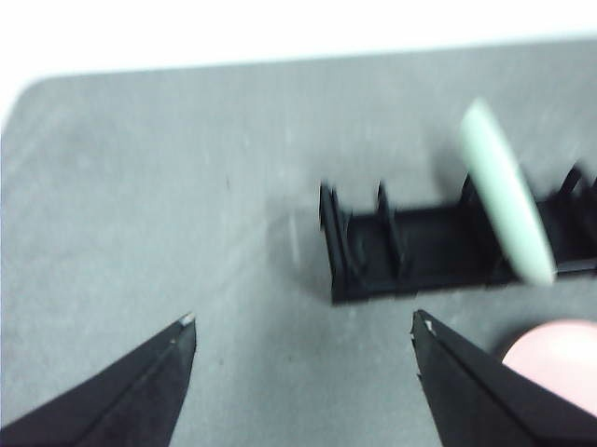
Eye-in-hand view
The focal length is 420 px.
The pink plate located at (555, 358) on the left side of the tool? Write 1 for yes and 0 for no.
0
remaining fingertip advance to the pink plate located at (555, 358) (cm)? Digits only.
25.9
